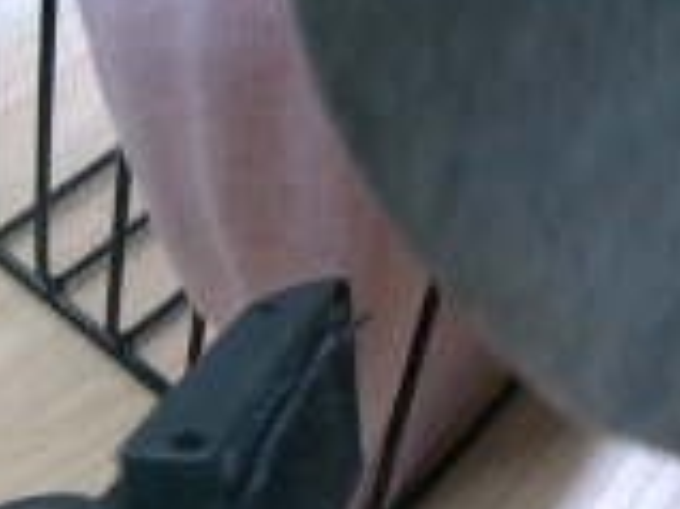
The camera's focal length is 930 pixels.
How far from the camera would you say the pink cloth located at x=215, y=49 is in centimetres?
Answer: Approximately 13.3 cm
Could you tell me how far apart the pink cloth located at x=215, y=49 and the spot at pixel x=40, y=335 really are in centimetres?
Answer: Approximately 17.2 cm
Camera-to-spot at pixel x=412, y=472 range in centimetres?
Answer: Approximately 23.4 cm
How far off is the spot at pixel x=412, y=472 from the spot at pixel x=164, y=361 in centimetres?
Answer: Approximately 7.9 cm
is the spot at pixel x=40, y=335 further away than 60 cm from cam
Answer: Nope
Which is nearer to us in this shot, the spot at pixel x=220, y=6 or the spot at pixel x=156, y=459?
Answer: The spot at pixel x=156, y=459
